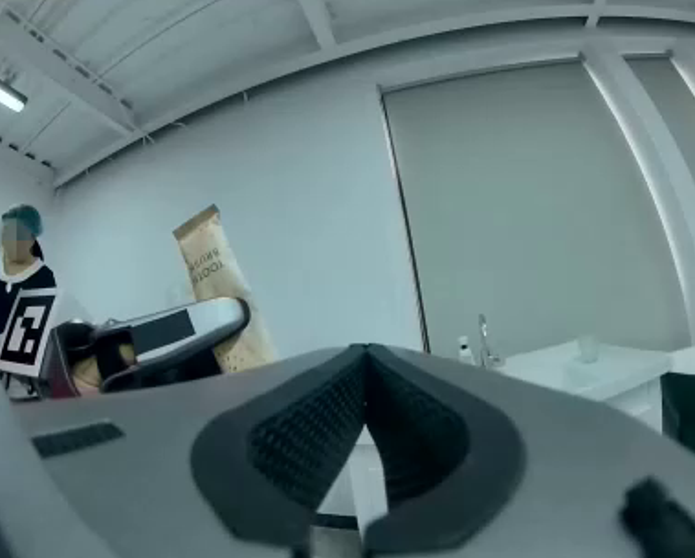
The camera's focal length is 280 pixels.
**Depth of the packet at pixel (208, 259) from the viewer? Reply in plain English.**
0.6 feet or so.

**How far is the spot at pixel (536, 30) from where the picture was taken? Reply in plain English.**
The camera is 3.6 feet from the spot at pixel (536, 30).

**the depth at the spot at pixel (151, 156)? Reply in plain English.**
Looks like 6.5 feet.

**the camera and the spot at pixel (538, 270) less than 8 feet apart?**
yes

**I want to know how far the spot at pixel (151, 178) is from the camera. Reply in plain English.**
It's about 6.4 feet away.

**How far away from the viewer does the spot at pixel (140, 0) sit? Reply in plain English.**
Somewhere near 2.9 feet.

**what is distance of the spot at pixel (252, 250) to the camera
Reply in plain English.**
That's 5.1 feet.

